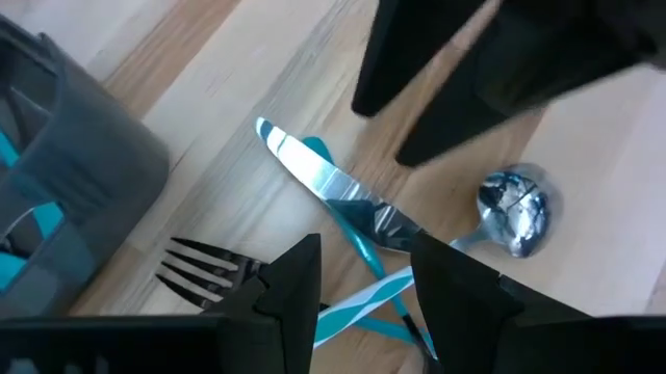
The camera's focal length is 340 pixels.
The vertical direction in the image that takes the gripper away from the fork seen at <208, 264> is up.
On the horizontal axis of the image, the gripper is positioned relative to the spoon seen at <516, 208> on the left.
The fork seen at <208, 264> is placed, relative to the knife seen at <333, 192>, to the left in this shot.
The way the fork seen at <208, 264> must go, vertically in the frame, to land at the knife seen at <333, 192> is up.
